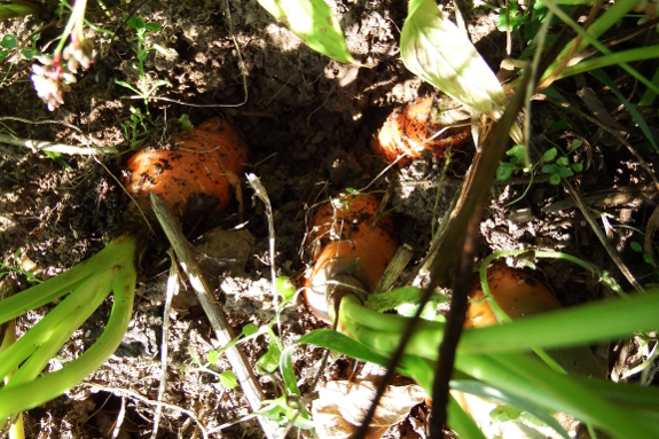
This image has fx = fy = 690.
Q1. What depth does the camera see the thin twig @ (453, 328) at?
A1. 8.3 in

